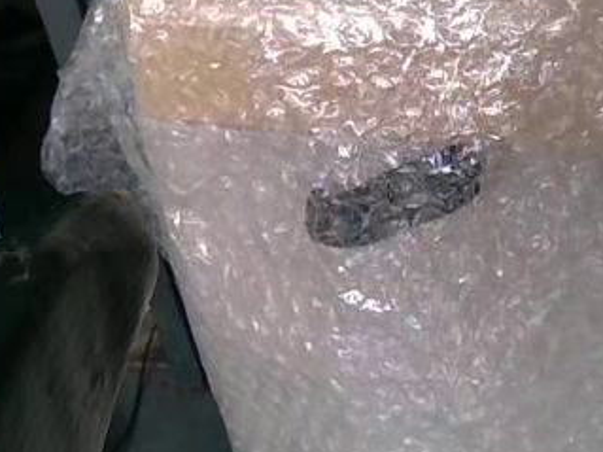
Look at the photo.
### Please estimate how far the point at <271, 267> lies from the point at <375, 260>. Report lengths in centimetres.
About 3.5 centimetres.

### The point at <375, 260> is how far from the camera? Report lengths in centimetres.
About 20.5 centimetres.

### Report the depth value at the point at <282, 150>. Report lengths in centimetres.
About 20.5 centimetres.

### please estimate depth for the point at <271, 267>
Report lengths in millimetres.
About 224 millimetres.

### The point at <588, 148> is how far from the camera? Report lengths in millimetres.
About 168 millimetres.

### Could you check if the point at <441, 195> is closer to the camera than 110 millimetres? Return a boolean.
False

